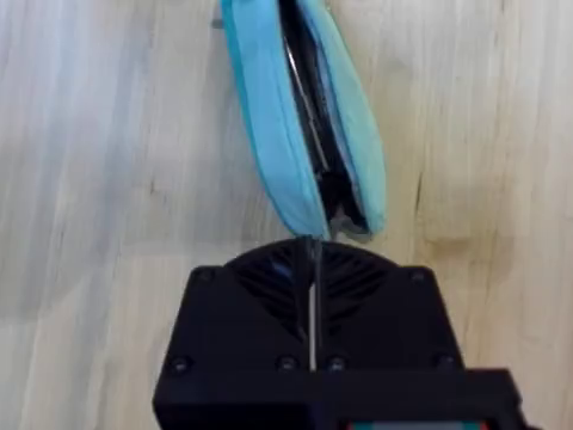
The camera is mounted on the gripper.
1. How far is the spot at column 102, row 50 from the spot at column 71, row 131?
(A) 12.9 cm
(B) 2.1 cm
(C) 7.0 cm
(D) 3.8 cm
C
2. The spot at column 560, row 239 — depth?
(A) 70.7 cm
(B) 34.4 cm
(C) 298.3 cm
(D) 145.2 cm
B
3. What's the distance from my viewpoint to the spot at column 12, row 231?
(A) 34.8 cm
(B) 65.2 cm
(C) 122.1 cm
A
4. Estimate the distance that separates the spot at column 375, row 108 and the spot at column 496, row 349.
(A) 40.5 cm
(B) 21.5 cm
B
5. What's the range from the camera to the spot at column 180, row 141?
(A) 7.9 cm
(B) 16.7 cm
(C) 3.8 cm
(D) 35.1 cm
D
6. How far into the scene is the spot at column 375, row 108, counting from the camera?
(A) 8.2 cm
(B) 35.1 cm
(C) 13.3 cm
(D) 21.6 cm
B
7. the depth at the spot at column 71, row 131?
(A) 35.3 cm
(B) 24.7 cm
A
